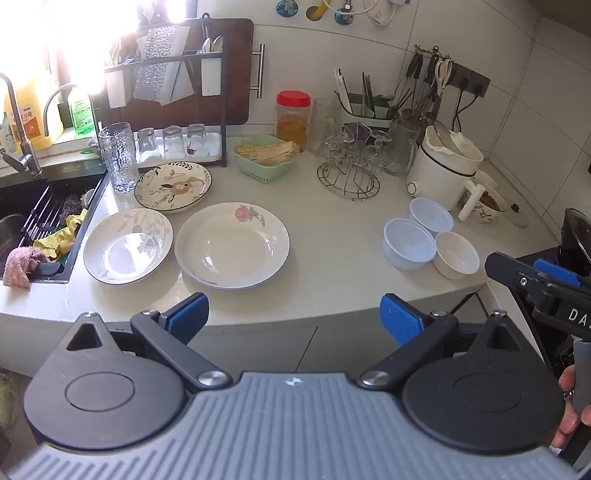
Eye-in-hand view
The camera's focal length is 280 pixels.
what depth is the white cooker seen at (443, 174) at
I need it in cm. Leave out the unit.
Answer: 59.7
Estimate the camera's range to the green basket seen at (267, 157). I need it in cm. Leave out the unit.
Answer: 62.3
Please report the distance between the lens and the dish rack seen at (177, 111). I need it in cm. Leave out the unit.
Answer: 61.7
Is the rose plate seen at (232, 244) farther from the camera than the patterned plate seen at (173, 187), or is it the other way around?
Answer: patterned plate
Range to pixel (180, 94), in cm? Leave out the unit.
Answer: 54.0
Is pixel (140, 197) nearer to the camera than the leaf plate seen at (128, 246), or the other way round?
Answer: leaf plate seen at (128, 246)
